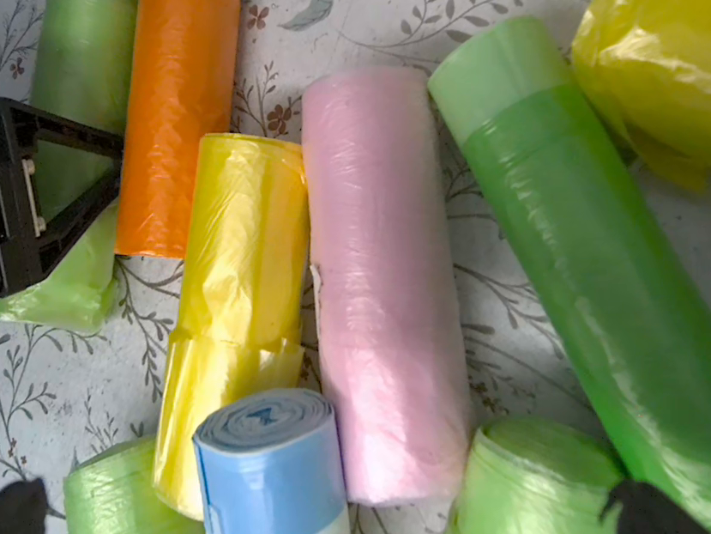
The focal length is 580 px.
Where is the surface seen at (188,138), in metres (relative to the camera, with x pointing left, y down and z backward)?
(0.071, -0.051, -0.236)

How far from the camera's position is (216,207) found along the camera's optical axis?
0.698ft

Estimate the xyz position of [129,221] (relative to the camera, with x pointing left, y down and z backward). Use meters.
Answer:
(0.096, -0.019, -0.240)

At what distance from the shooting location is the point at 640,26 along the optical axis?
0.158 metres

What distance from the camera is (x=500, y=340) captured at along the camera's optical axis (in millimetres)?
221

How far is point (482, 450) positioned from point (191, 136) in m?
0.157

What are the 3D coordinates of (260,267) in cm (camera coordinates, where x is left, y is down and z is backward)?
(3.5, -0.1, -21.1)

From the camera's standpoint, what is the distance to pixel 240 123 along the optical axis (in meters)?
0.268

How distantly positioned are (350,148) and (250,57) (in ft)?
0.345

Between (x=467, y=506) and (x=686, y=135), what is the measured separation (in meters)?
0.121

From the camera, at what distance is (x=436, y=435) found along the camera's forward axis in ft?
0.619

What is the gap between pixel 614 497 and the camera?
170 mm

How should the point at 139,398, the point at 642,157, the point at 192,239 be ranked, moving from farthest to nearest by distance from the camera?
the point at 139,398 > the point at 192,239 > the point at 642,157

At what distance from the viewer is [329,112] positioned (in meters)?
0.195

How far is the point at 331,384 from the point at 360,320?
24 mm

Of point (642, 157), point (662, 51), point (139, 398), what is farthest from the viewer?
point (139, 398)

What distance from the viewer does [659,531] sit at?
0.092 metres

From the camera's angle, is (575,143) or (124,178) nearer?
(575,143)

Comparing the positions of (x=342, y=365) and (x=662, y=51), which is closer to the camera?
(x=662, y=51)

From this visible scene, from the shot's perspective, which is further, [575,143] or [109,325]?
[109,325]

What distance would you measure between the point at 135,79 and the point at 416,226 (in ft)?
0.465

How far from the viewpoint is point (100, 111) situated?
249mm

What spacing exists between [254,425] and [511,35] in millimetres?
143
